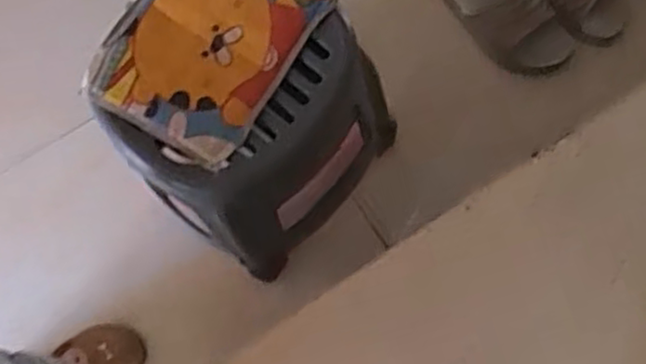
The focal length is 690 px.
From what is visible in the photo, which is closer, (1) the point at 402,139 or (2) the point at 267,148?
(2) the point at 267,148

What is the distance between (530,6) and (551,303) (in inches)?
23.24

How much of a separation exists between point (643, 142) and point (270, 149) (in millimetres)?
355

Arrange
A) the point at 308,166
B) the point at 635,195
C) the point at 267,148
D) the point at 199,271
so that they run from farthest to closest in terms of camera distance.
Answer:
the point at 199,271 > the point at 308,166 > the point at 267,148 > the point at 635,195

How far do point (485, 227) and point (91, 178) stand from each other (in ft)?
2.186

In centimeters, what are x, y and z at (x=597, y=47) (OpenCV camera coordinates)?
(42.8, -21.1, 105.0)

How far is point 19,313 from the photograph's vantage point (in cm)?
102.8

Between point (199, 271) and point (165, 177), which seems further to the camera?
point (199, 271)

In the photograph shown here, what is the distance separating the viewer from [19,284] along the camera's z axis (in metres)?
1.037

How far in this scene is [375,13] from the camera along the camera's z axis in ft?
3.599

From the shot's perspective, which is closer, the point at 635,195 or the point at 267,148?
the point at 635,195

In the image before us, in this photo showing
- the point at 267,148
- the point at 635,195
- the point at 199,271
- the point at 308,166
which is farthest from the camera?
the point at 199,271

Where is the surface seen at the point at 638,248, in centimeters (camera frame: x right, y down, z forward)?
(27.8, 5.8, 59.3)

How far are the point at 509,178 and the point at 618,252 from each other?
11.5cm

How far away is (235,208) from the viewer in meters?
0.723

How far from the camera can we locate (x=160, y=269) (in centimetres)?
105.0

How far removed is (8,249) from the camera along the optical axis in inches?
41.14

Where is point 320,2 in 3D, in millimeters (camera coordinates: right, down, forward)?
(-3, -185, 709)

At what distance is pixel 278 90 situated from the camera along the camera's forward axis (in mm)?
710

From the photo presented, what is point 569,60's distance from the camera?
3.444 feet

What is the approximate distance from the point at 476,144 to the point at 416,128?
0.101 metres

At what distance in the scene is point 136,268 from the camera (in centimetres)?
105.2

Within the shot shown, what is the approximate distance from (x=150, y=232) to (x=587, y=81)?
71.2cm
